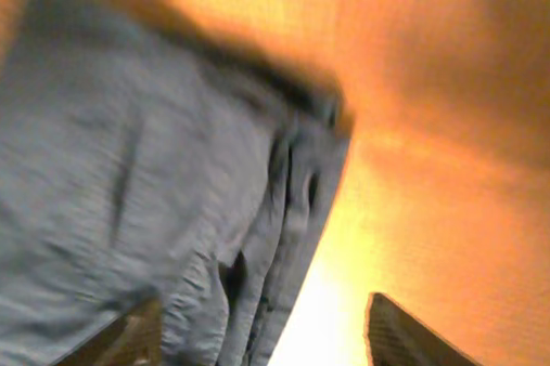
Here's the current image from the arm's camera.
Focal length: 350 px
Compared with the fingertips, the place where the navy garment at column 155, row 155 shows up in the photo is higher.
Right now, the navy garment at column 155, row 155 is 195 mm from the gripper tips.
